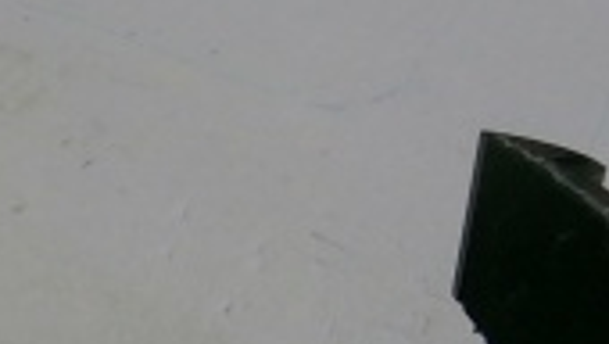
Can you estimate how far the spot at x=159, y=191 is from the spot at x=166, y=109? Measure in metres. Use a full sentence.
The spot at x=166, y=109 and the spot at x=159, y=191 sit about 0.047 metres from each other.
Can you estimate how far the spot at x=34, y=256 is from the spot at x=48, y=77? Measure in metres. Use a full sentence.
The spot at x=48, y=77 and the spot at x=34, y=256 sit about 0.100 metres from each other.
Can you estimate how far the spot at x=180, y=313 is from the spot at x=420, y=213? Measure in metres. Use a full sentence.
The spot at x=420, y=213 and the spot at x=180, y=313 sit about 0.091 metres from each other.
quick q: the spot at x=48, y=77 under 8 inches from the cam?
no
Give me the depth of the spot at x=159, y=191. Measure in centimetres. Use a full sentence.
The camera sees the spot at x=159, y=191 at a depth of 26.4 centimetres.
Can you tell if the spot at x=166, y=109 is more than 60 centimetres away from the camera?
no
